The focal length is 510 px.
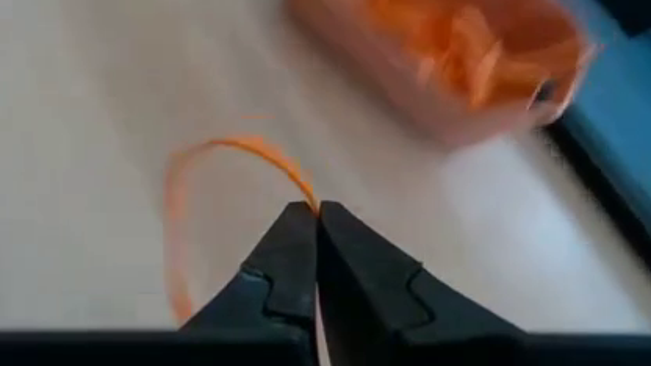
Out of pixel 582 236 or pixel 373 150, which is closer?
pixel 373 150

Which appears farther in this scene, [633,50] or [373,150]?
[633,50]

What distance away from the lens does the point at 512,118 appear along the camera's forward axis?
0.822ft

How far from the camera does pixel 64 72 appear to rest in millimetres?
206

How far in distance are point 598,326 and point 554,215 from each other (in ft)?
0.205

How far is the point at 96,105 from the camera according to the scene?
0.207 m

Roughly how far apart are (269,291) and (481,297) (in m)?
0.216

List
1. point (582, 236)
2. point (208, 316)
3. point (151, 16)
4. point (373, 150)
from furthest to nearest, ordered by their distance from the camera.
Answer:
1. point (582, 236)
2. point (373, 150)
3. point (151, 16)
4. point (208, 316)

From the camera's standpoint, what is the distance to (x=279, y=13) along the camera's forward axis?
0.281 metres

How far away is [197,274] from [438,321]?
15.2 cm

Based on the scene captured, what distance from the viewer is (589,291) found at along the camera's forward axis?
302mm

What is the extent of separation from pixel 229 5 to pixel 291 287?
0.750ft

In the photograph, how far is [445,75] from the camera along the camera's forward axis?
0.268 m

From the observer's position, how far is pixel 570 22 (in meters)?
0.297

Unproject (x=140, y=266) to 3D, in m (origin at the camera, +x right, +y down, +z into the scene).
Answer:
(-0.071, 0.032, 0.190)

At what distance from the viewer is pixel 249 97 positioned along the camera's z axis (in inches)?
9.74

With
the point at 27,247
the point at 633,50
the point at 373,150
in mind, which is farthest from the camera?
the point at 633,50

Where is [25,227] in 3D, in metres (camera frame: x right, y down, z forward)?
(-0.110, 0.017, 0.176)

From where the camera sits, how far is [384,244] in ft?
0.284

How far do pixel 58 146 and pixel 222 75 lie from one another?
0.282 feet

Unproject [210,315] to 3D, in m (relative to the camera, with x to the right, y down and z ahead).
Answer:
(-0.014, 0.016, 0.063)

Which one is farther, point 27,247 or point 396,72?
point 396,72

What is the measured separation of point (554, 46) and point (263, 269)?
0.274m
